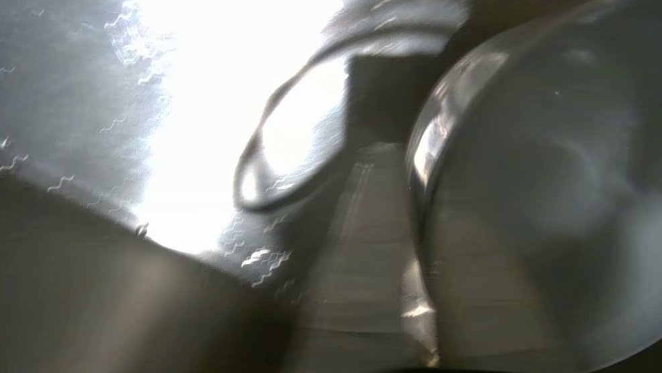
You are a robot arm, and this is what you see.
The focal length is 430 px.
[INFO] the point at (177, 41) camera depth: 8.5 inches.
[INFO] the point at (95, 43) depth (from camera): 8.6 inches.
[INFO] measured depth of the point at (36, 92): 8.9 inches.
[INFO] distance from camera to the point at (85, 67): 8.7 inches.
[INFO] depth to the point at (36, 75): 8.8 inches.
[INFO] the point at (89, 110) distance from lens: 9.0 inches.
